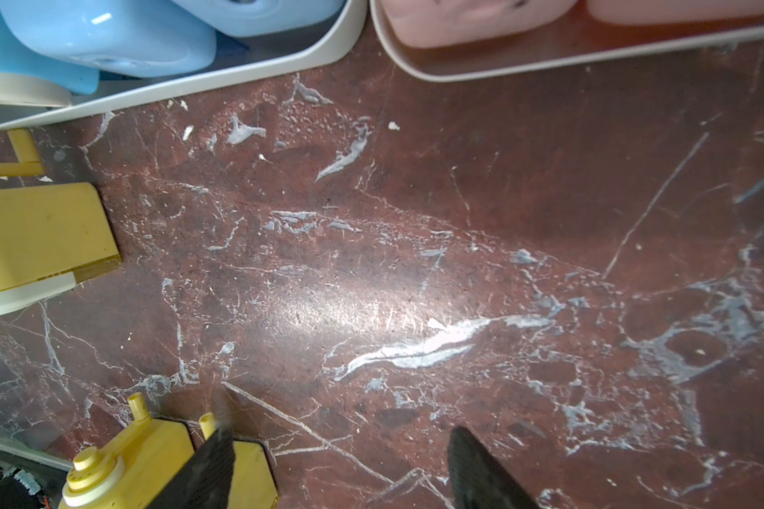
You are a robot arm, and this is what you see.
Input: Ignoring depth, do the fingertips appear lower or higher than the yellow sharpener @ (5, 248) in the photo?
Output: lower
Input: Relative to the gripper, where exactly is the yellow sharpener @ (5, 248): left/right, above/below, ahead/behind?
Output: 7.4 inches to the left / 0.8 inches up / 3.7 inches forward
